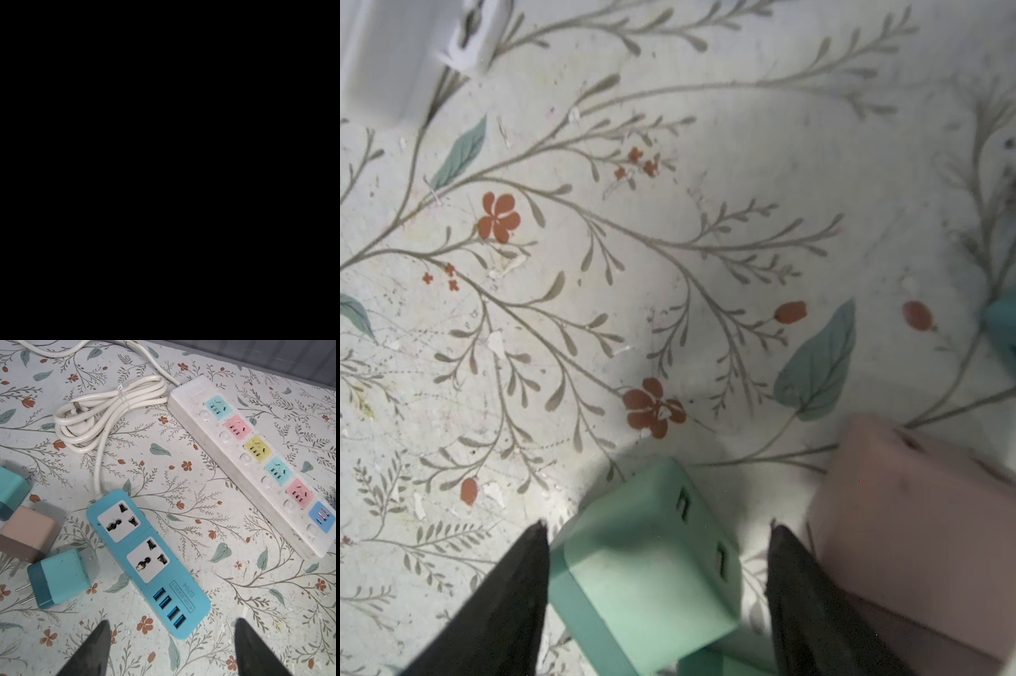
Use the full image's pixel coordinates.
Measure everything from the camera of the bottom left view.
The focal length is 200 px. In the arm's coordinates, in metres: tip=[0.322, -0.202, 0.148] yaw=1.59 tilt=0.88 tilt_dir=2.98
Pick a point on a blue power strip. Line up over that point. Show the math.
Blue power strip: pixel (146, 554)
Going straight down, the gripper lands at: (144, 617)
Error right in the image ≈ -0.003 m
Error up in the image ≈ 0.056 m
Image right, in the arm's axes = (cos(yaw), sin(yaw)) = (cos(1.59), sin(1.59)) = (-0.019, 1.000)
Image up, in the arm's axes = (-sin(yaw), cos(yaw)) = (-1.000, -0.019)
Move = error right × image right + error up × image up = -0.003 × (-0.019, 1.000) + 0.056 × (-1.000, -0.019) = (-0.056, -0.004) m
Goal = tip + move = (0.322, -0.202) + (-0.056, -0.004) = (0.266, -0.206) m
Distance to move = √((-0.056)² + (-0.004)²) = 0.056 m
Lined up before the move (within 0.02 m)? 0.056 ≥ 0.02, so no
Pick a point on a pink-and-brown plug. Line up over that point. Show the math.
Pink-and-brown plug: pixel (27, 536)
Going straight down, the gripper lands at: (144, 617)
Error right in the image ≈ -0.119 m
Error up in the image ≈ 0.068 m
Image right, in the arm's axes = (cos(yaw), sin(yaw)) = (cos(1.59), sin(1.59)) = (-0.019, 1.000)
Image up, in the arm's axes = (-sin(yaw), cos(yaw)) = (-1.000, -0.019)
Move = error right × image right + error up × image up = -0.119 × (-0.019, 1.000) + 0.068 × (-1.000, -0.019) = (-0.066, -0.120) m
Goal = tip + move = (0.322, -0.202) + (-0.066, -0.120) = (0.256, -0.322) m
Distance to move = √((-0.066)² + (-0.120)²) = 0.137 m
Lined up before the move (within 0.02 m)? 0.137 ≥ 0.02, so no
